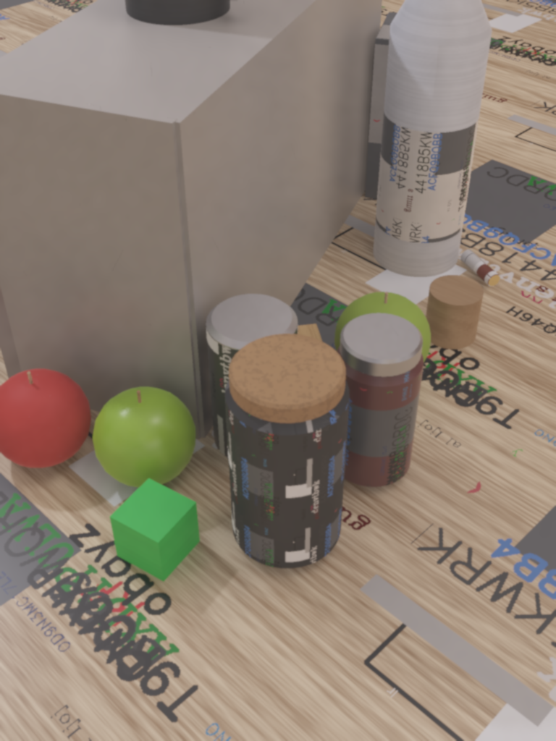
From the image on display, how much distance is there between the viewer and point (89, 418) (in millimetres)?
679

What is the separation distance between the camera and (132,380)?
27.46 inches

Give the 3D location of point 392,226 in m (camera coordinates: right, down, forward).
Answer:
(0.112, -0.141, 0.866)

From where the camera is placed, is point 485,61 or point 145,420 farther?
point 485,61

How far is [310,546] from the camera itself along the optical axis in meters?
0.60

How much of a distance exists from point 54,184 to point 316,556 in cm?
31.2

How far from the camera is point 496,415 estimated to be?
73.3cm

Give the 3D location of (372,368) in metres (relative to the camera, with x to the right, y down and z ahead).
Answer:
(0.064, -0.001, 0.594)

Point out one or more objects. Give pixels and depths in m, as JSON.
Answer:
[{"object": "cylinder", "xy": [454, 310], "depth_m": 0.773}, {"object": "cube", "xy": [156, 529], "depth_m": 0.587}]

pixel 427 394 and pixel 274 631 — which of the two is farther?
pixel 427 394

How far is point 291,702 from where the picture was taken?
21.14 inches

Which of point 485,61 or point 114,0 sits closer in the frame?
point 114,0

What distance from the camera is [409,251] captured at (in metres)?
0.87

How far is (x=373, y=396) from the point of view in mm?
606

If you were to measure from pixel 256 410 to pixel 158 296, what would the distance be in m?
0.15

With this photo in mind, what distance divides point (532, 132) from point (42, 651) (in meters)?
0.90

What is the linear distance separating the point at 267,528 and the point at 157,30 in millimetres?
379

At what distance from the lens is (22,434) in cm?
64.3
